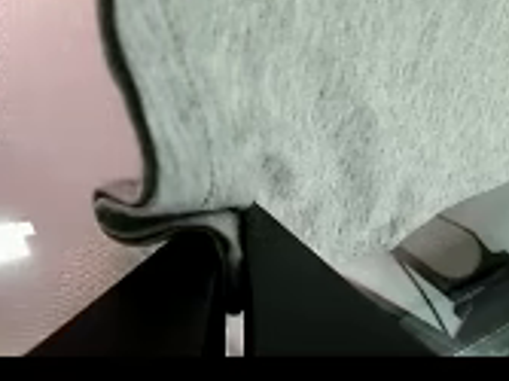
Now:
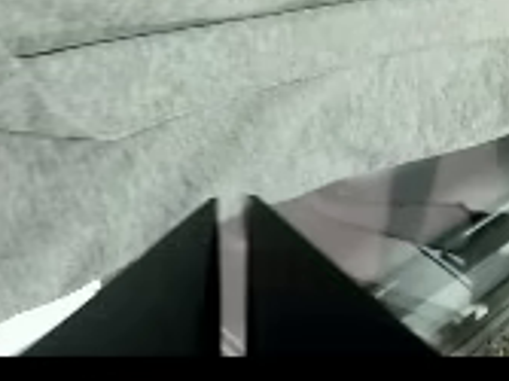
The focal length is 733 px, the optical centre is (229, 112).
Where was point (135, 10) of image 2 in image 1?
out of view
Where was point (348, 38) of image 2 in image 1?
out of view
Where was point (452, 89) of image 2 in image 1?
out of view
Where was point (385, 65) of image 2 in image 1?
out of view
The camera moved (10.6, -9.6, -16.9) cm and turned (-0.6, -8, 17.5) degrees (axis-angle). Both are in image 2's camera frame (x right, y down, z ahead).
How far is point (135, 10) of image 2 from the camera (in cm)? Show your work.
In image 1: out of view, so can't triangulate
Depth by eye ≈ 29.0 cm
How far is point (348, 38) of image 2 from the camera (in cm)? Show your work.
In image 1: out of view, so can't triangulate
Depth by eye ≈ 36.8 cm
